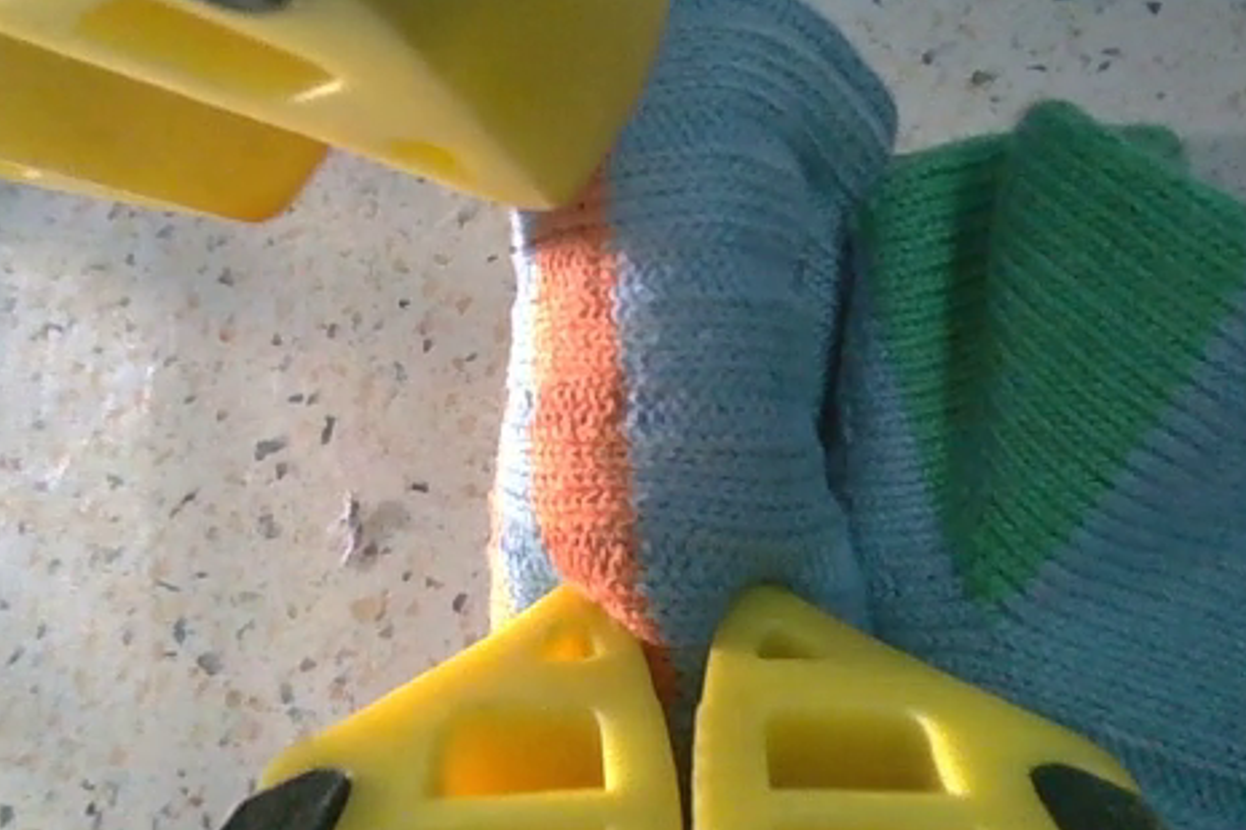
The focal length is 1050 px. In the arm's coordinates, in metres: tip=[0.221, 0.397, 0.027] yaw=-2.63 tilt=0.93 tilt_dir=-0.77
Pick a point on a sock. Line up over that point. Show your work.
Sock: pixel (679, 295)
Spot straight below the gripper: (766, 666)
Gap right in the image ≈ 0.007 m, ignoring height (the point only appears left of the landing spot because of the viewpoint)
Gap up in the image ≈ 0.026 m
Image right, in the arm's axes = (cos(yaw), sin(yaw)) = (cos(-2.63), sin(-2.63)) = (-0.872, -0.490)
Image up, in the arm's axes = (-sin(yaw), cos(yaw)) = (0.490, -0.872)
Move = gap right × image right + gap up × image up = 0.007 × (-0.872, -0.490) + 0.026 × (0.490, -0.872) = (0.007, -0.026) m
Target = tip + move = (0.221, 0.397) + (0.007, -0.026) = (0.228, 0.371) m
Length of the move = √(0.007² + (-0.026)²) = 0.027 m
Lined up already (within 0.02 m)? 0.027 ≥ 0.02, so no
